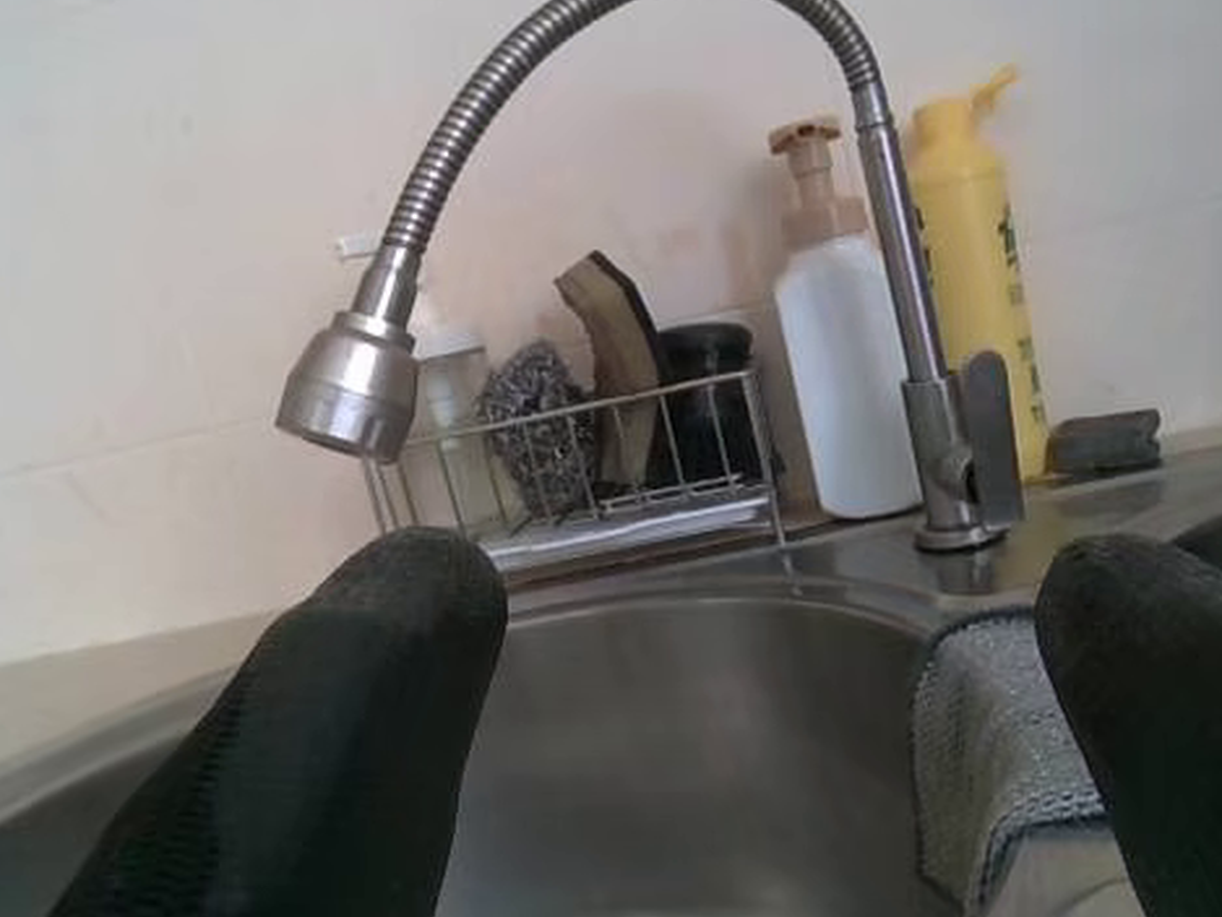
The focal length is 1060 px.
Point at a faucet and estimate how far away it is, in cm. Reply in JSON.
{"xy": [347, 399], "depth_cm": 31.8}
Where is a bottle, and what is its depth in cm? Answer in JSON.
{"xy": [829, 290], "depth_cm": 48.3}
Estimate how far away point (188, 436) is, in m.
0.59
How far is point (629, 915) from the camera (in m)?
0.49
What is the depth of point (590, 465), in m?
0.51
